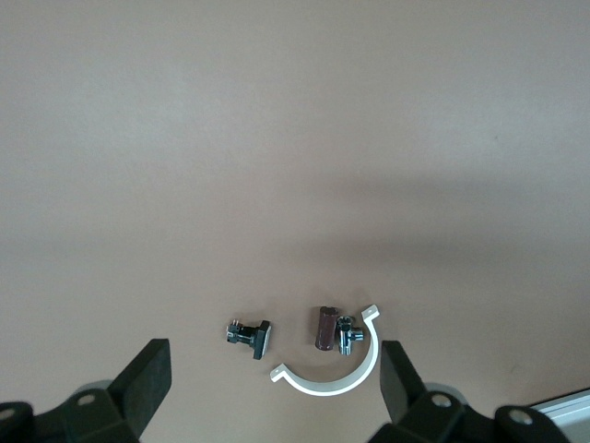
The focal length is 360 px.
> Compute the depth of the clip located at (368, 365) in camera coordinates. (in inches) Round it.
22 in
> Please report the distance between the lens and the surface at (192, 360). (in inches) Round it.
22 in
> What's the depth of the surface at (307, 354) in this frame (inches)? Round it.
23 in
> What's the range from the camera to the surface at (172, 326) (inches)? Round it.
22 in
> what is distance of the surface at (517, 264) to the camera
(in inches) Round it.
22 in
